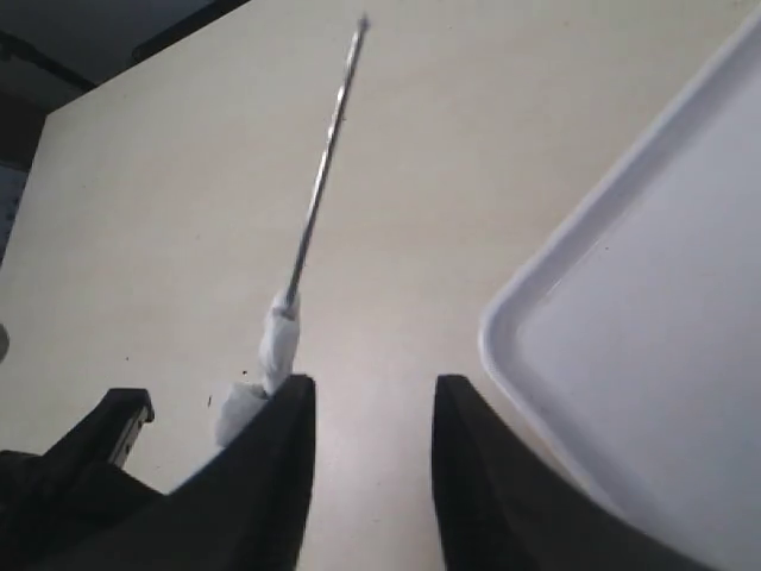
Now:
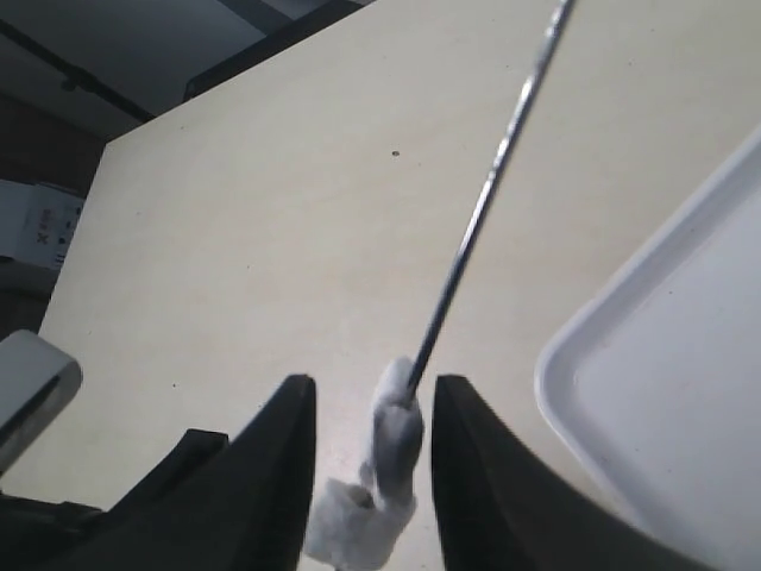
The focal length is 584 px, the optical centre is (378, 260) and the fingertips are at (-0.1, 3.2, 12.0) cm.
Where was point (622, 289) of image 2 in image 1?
[561, 246]
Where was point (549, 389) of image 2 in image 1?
[493, 345]
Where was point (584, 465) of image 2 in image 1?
[527, 417]
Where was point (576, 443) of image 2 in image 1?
[518, 396]
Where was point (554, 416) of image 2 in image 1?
[497, 371]
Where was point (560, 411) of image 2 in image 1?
[503, 365]
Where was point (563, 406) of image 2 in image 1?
[505, 360]
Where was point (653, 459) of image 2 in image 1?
[590, 408]
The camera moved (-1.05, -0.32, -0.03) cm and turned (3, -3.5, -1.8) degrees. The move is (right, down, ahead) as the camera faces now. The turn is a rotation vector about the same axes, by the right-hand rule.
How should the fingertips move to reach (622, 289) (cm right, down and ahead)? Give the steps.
Same point in image 1: (561, 246)
Lens distortion: small
Without the rotation = (561, 246) rotated by (-3, 3.5, 1.8) degrees = (601, 283)
Shift in x = 601 - 622 = -21 px
Pixels from centre = 601 - 378 = 223 px
Depth = (focal length * move right - pixels from centre * move ahead) / shift = (584 * (-1.05) - 223 * (-0.03)) / (-21) = (-613.2 - (-6.69)) / (-21) = -606.51 / (-21) = 28.9 cm
Right of the camera = (x - centre x) * depth / focal length = (622 - 378) * 28.9 / 584 = 12.1 cm
Down from the camera = (y - centre y) * depth / focal length = (289 - 260) * 28.9 / 584 = 1.4 cm
Offset = (right, down, depth) - fingertips = (12.1, 1.4, 28.9) - (-0.1, 3.2, 12.0) = (12.2, -1.8, 16.9) cm
If I closed now, would that point be between the fingertips? no
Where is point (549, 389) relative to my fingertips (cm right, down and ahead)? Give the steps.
Same point in image 1: (493, 345)
Lens distortion: small
Without the rotation = (493, 345) rotated by (-3, 3.5, 1.8) degrees = (529, 382)
Shift in x = 529 - 549 = -20 px
Pixels from centre = 529 - 378 = 151 px
Depth = (focal length * move right - pixels from centre * move ahead) / shift = (584 * (-1.05) - 151 * (-0.03)) / (-20) = (-613.2 - (-4.53)) / (-20) = -608.67 / (-20) = 30.4 cm
Right of the camera = (x - centre x) * depth / focal length = (549 - 378) * 30.4 / 584 = 8.9 cm
Down from the camera = (y - centre y) * depth / focal length = (389 - 260) * 30.4 / 584 = 6.7 cm
Offset = (right, down, depth) - fingertips = (8.9, 6.7, 30.4) - (-0.1, 3.2, 12.0) = (9.0, 3.5, 18.4) cm
If I closed now, would that point be between the fingertips? no
